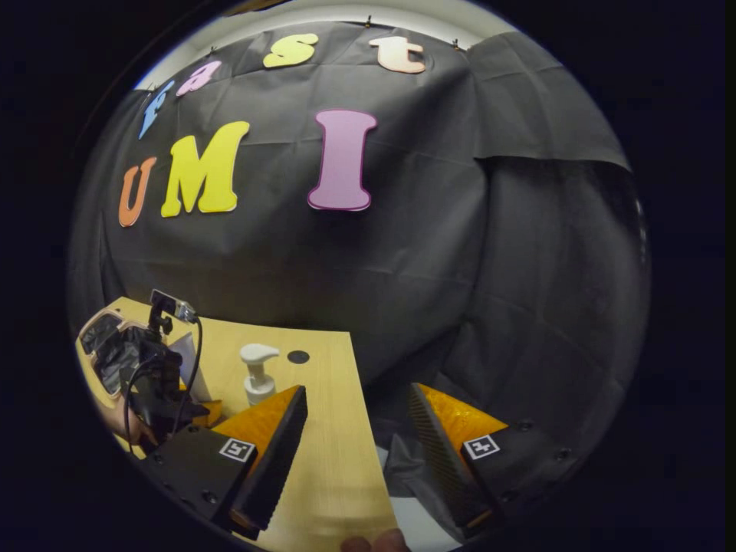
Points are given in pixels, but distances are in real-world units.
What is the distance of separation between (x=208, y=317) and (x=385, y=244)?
24.96 inches

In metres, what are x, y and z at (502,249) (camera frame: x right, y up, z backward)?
(0.393, 0.096, -0.662)

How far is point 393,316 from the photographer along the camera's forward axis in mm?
778

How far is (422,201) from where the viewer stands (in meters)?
0.702

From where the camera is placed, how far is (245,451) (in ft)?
0.183

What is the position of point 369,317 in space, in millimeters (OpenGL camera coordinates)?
(7, -142, -769)

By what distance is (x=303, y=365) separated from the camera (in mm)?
568

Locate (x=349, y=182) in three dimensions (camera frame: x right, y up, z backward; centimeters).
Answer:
(-4.8, 29.4, -65.4)

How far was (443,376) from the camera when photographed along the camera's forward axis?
840mm

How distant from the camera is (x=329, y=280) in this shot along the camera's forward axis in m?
0.724

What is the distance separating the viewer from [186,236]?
63.5cm

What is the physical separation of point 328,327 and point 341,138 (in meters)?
0.649

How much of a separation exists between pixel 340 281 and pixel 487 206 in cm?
53.8

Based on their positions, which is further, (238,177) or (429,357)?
(429,357)

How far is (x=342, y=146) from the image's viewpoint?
624 mm

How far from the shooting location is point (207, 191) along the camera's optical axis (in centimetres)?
61.0

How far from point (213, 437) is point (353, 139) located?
75.8cm

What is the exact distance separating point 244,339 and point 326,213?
1.521 ft

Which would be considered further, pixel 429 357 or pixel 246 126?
pixel 429 357

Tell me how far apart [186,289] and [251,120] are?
0.651 metres
